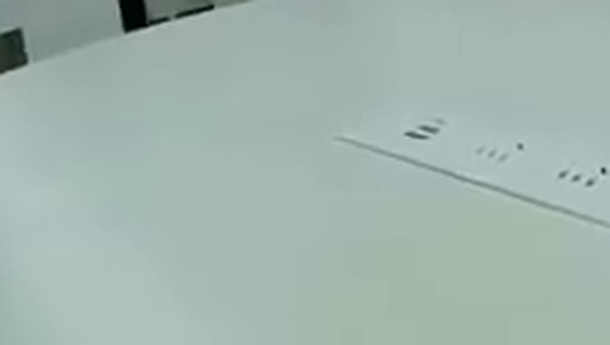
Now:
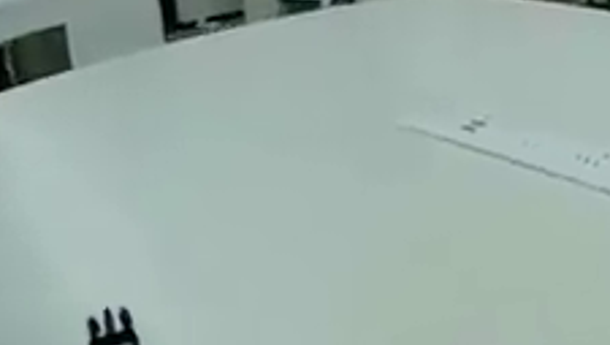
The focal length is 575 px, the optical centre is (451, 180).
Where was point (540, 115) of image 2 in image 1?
[521, 109]
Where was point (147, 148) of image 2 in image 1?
[34, 172]
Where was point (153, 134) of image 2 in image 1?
[45, 153]
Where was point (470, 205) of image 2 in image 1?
[425, 246]
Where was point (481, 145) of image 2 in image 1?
[444, 155]
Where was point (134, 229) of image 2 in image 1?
out of view
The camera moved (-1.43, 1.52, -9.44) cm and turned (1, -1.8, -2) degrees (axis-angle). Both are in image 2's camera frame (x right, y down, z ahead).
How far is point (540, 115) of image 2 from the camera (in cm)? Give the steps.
Match in image 1: (521, 109)
Lens distortion: small
Corrected for the turn = (521, 109) rotated by (-1, 1.8, 2) degrees = (542, 122)
Shift in y = 122 − 115 = 7 px, too small to triangulate
Depth ≈ 42.8 cm
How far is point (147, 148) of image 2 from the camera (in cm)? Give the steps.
Match in image 1: (34, 172)
Lens distortion: too large to triangulate
Depth ≈ 36.8 cm
